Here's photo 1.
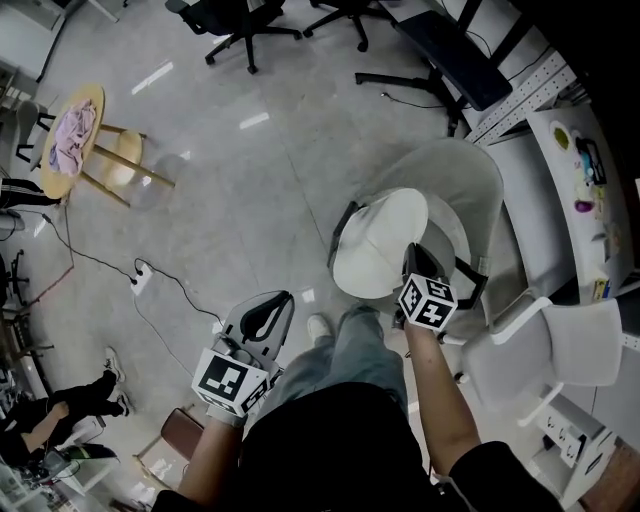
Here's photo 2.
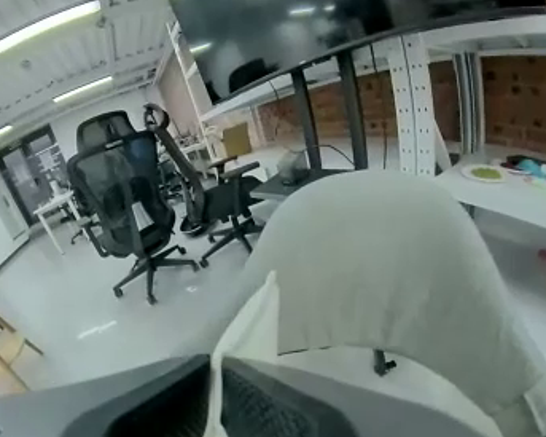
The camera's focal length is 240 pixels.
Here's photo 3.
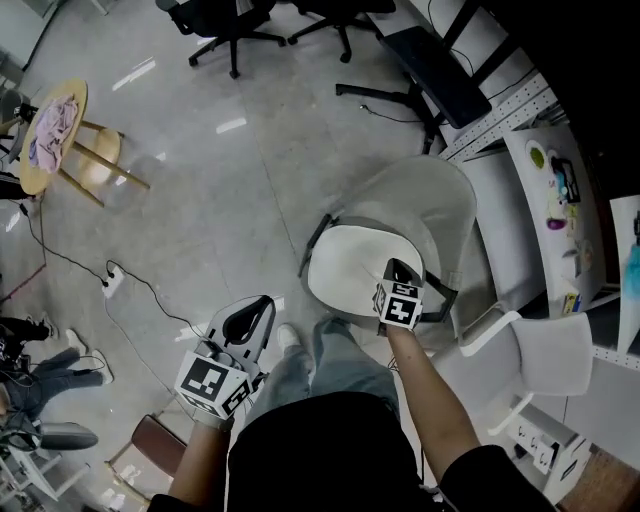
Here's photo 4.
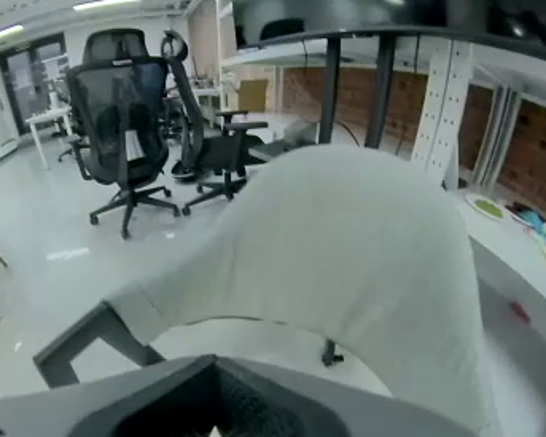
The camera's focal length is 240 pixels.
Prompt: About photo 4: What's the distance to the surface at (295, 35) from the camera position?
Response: 0.717m

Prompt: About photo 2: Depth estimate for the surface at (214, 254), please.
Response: 1.744m

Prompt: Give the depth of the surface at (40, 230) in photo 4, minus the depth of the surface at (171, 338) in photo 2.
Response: 0.246m

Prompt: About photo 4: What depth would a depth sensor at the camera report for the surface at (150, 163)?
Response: 1.253m

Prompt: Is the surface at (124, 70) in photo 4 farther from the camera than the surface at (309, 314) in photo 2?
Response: yes

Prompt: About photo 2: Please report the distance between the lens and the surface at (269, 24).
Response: 0.662m

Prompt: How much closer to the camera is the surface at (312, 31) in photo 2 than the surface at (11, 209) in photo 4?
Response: 0.957m

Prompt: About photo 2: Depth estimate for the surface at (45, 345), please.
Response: 1.065m

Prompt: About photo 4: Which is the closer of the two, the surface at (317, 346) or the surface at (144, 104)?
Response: the surface at (317, 346)

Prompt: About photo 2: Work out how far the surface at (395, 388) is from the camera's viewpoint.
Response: 0.692m

